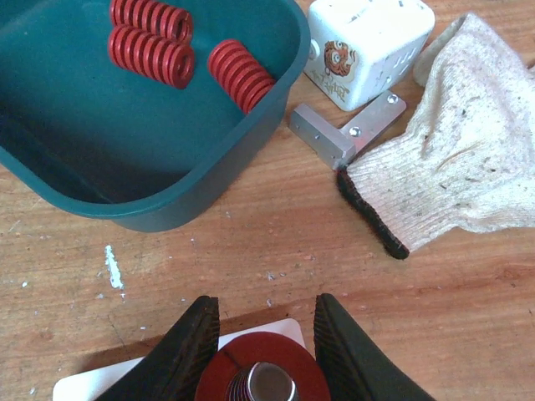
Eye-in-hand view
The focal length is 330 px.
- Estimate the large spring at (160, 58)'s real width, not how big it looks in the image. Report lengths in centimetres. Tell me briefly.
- The physical width of the large spring at (160, 58) comes out to 2.7 centimeters.
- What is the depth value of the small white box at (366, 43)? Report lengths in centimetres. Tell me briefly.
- The small white box at (366, 43) appears at a camera distance of 18.1 centimeters.
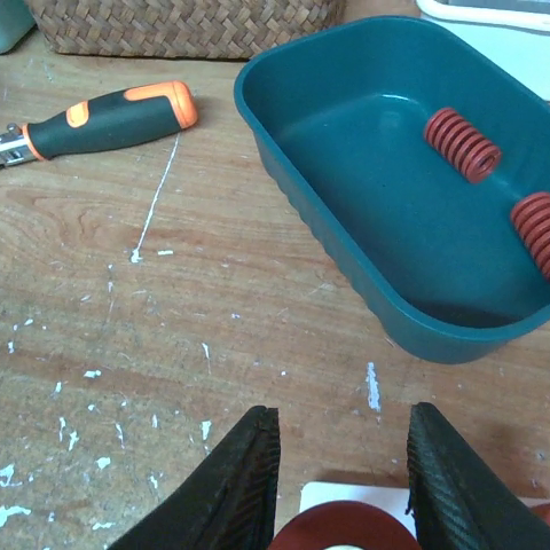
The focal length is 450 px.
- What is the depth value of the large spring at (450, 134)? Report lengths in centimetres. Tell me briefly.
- The large spring at (450, 134) appears at a camera distance of 31.3 centimeters.
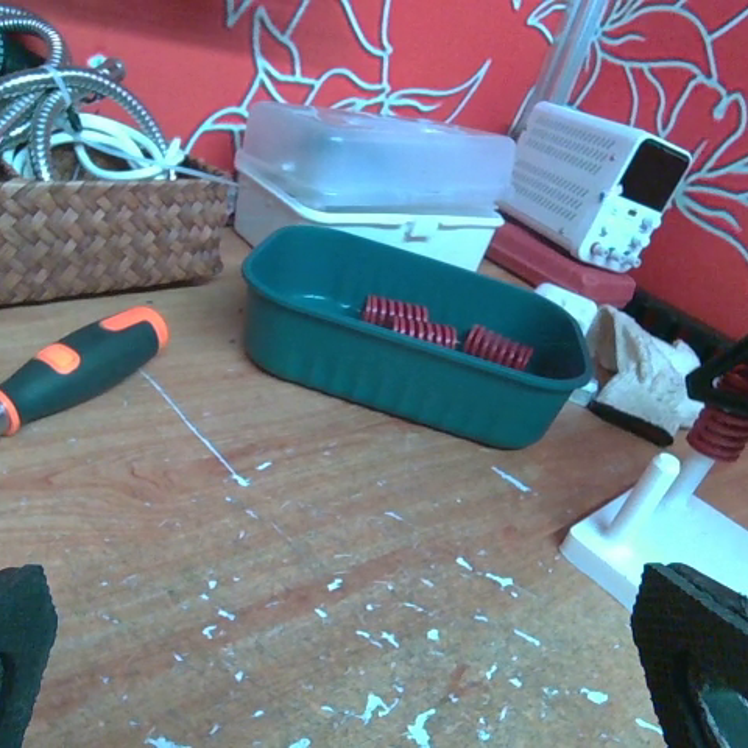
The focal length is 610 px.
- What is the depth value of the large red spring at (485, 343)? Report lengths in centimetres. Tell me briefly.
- The large red spring at (485, 343) appears at a camera distance of 49.1 centimeters.
